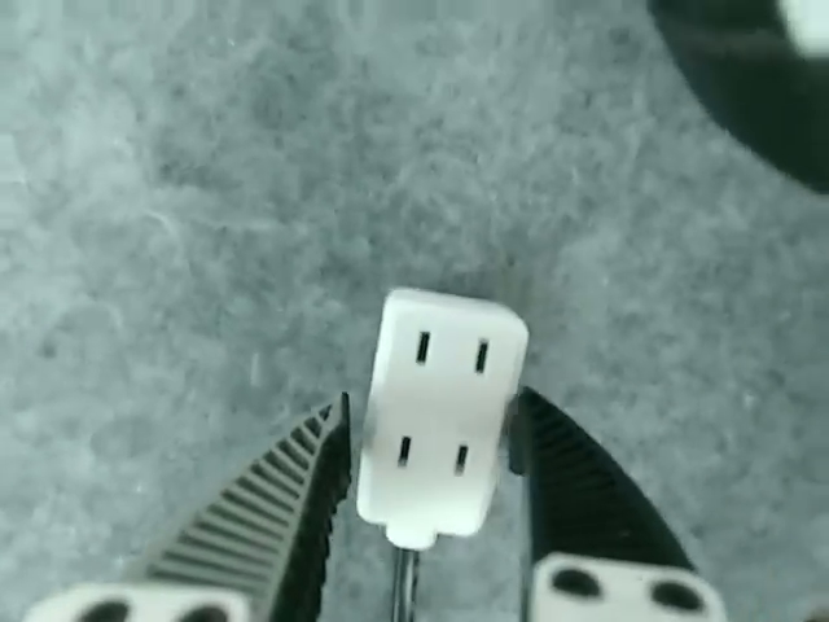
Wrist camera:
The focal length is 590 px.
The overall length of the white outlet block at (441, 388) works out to 0.05 meters.
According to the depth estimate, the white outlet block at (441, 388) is 0.11 meters from the camera.
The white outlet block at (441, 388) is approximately 0.03 meters in width.
